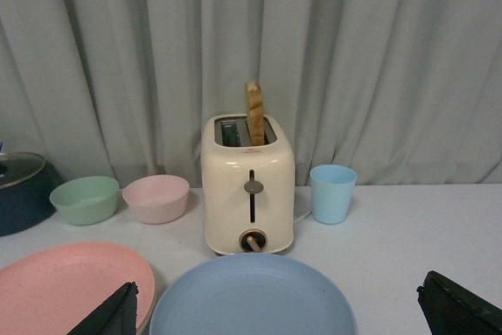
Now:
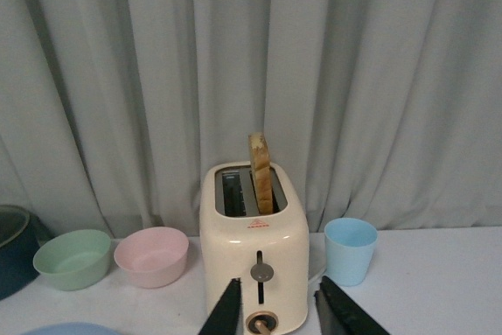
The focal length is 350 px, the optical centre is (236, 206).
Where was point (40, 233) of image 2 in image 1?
[54, 180]
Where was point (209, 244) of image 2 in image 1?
[208, 168]
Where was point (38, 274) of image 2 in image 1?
[53, 211]
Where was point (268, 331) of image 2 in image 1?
[259, 247]
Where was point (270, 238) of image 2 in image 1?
[262, 161]
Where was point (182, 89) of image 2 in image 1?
[187, 44]
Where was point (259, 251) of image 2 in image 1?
[251, 170]
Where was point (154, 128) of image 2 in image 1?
[161, 79]
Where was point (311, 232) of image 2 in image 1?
[299, 185]
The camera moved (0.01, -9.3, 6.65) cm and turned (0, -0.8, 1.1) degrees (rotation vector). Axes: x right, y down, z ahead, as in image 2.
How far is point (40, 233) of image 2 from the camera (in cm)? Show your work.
In image 1: (54, 180)
Lens distortion: small
Without the rotation = (54, 180) rotated by (0, 0.8, -1.1) degrees = (60, 184)
Parallax in y = 184 − 233 = -49 px
Pixels from centre = 184 − 206 = -22 px
Depth = (focal length × move down − pixels from centre × move ahead) / parallax = (350 × (-9.3) − (-22) × 6.65) / (-49) = (-3255 − (-146.3)) / (-49) = -3108.7 / (-49) = 63.4 cm
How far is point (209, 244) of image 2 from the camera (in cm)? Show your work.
In image 1: (208, 168)
Lens distortion: small
Without the rotation = (208, 168) rotated by (0, 0.8, -1.1) degrees = (212, 169)
Parallax in y = 169 − 244 = -75 px
Pixels from centre = 169 − 206 = -37 px
Depth = (focal length × move down − pixels from centre × move ahead) / parallax = (350 × (-9.3) − (-37) × 6.65) / (-75) = (-3255 − (-246.05)) / (-75) = -3008.95 / (-75) = 40.1 cm
